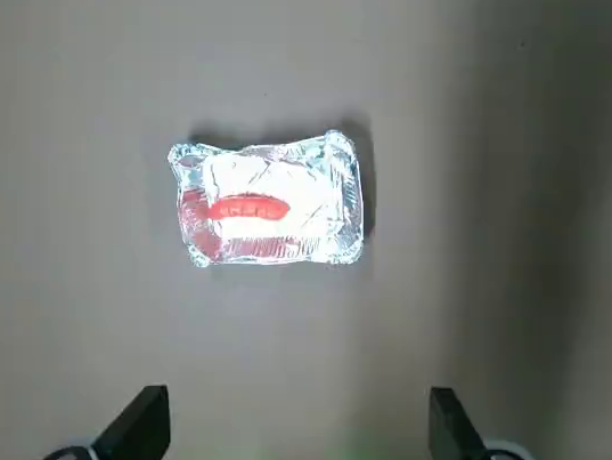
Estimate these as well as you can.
Note to self: check how much farther the point at (x=133, y=355) is from the camera than the point at (x=200, y=23). Tell me briefly.
Approximately 5.4 inches.
Find the distance between the point at (x=106, y=177) and the camera. Tell me briefly.
Depth: 23.5 inches.
At what distance from the camera does the point at (x=11, y=348) appear? Tell me briefly.
Its depth is about 27.1 inches.
Find the distance between the point at (x=336, y=370) and the camera. Tell me briefly.
Close to 25.0 inches.
Distance of the point at (x=68, y=402) from the lens? Tell me briefly.
Somewhere near 27.8 inches.
Find the distance between the point at (x=531, y=409) and the camera. Tell me briefly.
It's 24.3 inches away.
Using depth, how far is the point at (x=531, y=409) from the point at (x=200, y=23)? Tell me briefly.
Roughly 26.8 inches in a straight line.
If you stretched a string from the point at (x=106, y=177) straight to the point at (x=133, y=355), how long would it be? Tell me briefly.
Approximately 10.5 inches.
